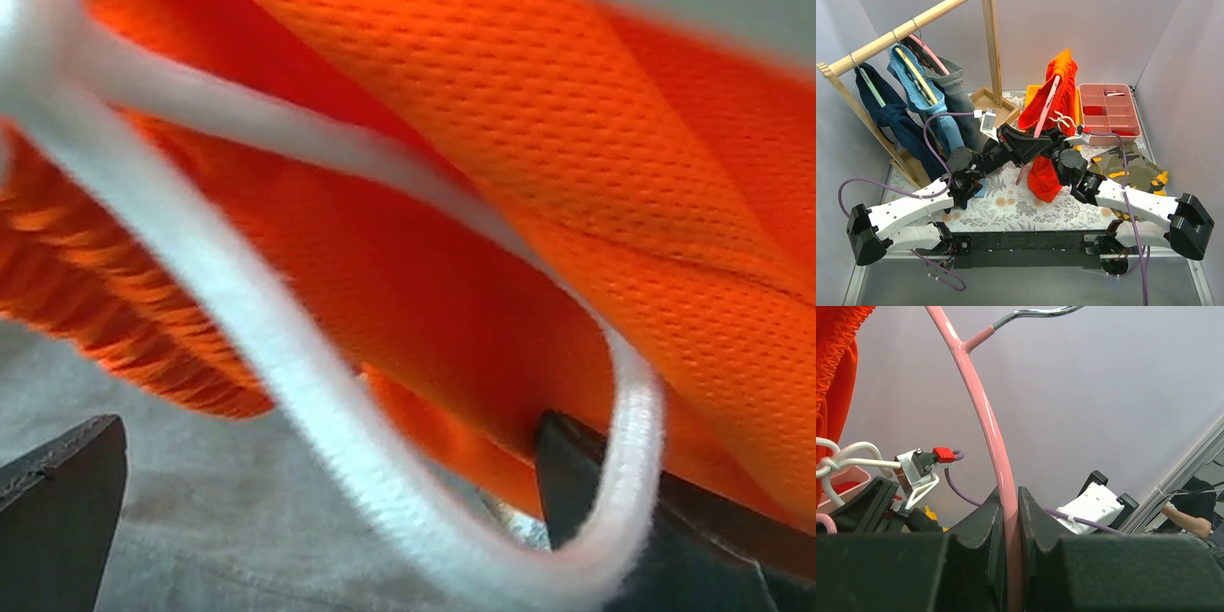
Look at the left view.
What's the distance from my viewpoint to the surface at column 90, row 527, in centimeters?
12.2

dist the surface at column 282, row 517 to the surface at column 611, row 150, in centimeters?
32.1

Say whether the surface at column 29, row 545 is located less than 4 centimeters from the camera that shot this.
No.

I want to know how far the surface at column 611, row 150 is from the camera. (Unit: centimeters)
8.3

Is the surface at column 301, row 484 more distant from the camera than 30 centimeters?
Yes.

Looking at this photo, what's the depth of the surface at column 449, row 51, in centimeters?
7.6

